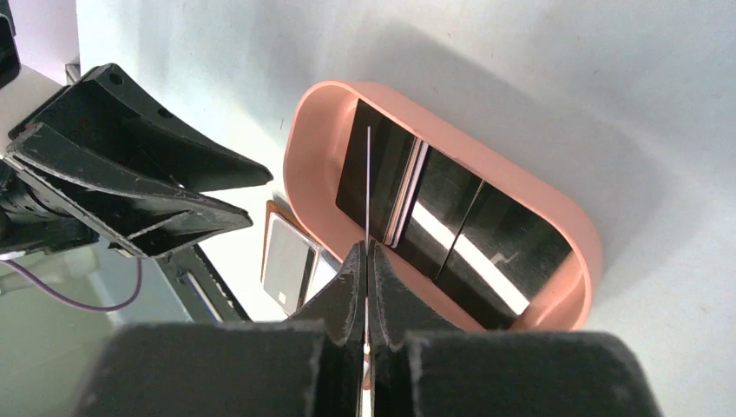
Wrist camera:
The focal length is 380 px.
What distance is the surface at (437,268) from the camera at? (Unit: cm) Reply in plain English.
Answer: Looking through the camera, the surface at (437,268) is about 23.2cm away.
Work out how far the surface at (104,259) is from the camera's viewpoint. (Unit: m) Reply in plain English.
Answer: From the viewpoint of this photo, the surface at (104,259) is 0.810m away.
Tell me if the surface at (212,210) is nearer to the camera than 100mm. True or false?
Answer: false
